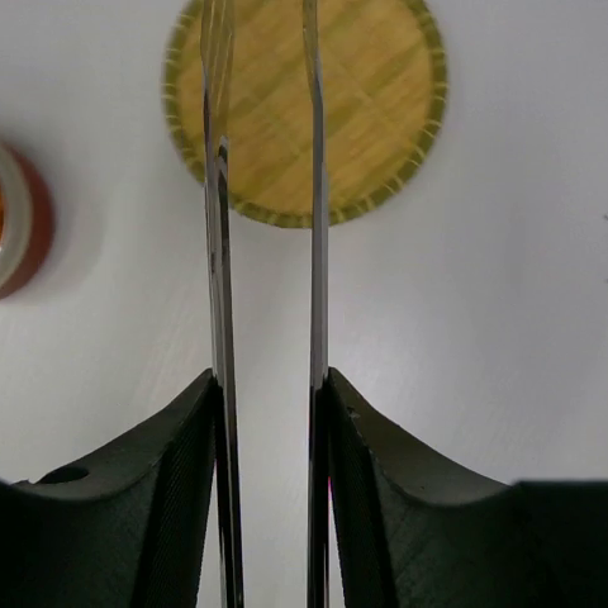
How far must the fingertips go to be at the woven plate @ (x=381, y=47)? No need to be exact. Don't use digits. two hundred fifty-seven millimetres
